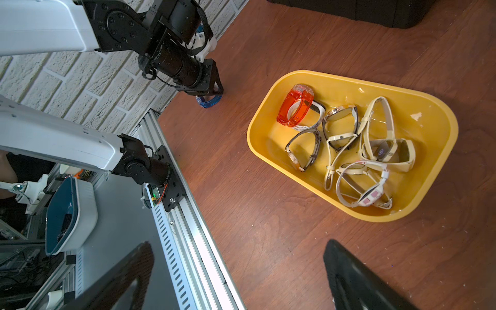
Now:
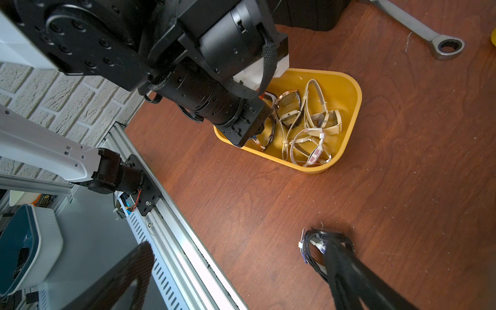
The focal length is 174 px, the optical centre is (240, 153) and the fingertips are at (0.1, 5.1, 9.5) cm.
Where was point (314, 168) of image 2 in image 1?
[371, 217]
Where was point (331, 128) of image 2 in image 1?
[398, 164]
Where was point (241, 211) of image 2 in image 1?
[266, 235]
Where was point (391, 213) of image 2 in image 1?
[473, 296]
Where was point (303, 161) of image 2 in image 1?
[353, 197]
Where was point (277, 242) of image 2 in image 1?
[305, 283]
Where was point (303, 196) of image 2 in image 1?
[345, 238]
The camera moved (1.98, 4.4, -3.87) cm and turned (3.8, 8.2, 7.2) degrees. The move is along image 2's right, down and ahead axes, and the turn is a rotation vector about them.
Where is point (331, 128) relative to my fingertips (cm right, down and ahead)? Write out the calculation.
In image 1: (398, 164)
Lens distortion: small, but non-square pixels can throw off triangulation
Depth ≈ 28.8 cm
Right of the camera ≈ 15.0 cm
Down from the camera ≈ -3.8 cm
From the fingertips = (right, down, depth) - fingertips = (15.0, -3.8, 28.8) - (0.1, 5.1, 9.5) = (14.9, -8.9, 19.3) cm
If I closed now, would that point be between the fingertips? no
